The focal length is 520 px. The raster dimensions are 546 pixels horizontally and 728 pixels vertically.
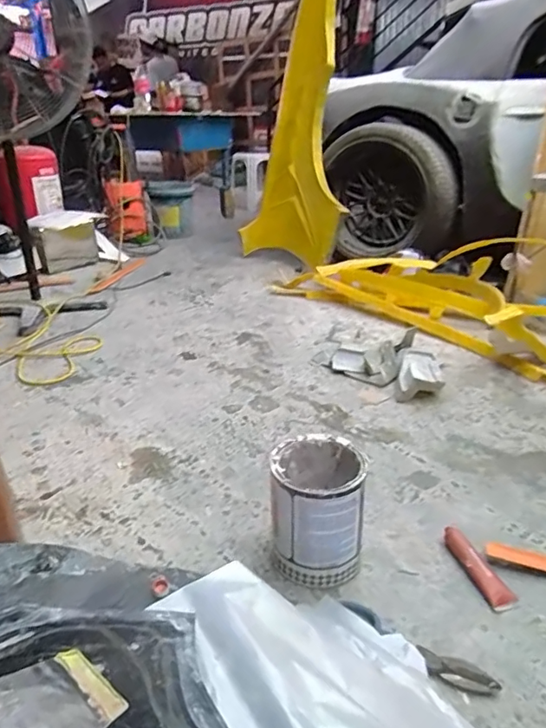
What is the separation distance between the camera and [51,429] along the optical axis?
1350mm

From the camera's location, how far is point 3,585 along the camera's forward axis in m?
0.515

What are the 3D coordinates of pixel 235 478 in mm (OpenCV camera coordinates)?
(-84, 255, 1158)

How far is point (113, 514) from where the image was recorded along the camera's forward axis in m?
1.046

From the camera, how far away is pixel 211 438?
50.57 inches

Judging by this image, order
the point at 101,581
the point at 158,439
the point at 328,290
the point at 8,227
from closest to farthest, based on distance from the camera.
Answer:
the point at 101,581 → the point at 158,439 → the point at 328,290 → the point at 8,227

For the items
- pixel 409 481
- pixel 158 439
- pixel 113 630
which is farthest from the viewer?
pixel 158 439

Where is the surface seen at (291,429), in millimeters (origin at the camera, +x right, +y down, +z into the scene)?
(48, 169, 1346)

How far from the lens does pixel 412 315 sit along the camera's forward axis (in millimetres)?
2013

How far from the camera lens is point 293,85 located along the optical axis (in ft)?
8.391

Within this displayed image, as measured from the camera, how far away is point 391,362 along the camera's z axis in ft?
5.234

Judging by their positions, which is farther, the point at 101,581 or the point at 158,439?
the point at 158,439

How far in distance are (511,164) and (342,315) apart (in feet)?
3.204

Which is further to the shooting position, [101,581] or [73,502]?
[73,502]

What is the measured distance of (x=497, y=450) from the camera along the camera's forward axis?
1.296 meters

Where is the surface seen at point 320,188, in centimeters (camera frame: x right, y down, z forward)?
(22.6, -83.8, 248.7)

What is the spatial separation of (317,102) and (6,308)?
64.75 inches

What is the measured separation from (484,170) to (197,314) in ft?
4.453

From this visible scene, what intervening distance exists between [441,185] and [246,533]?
1954 mm

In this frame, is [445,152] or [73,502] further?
[445,152]

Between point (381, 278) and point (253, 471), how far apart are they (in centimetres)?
135.6

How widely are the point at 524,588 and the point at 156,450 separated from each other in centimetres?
81.1

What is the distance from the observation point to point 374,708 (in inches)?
20.68
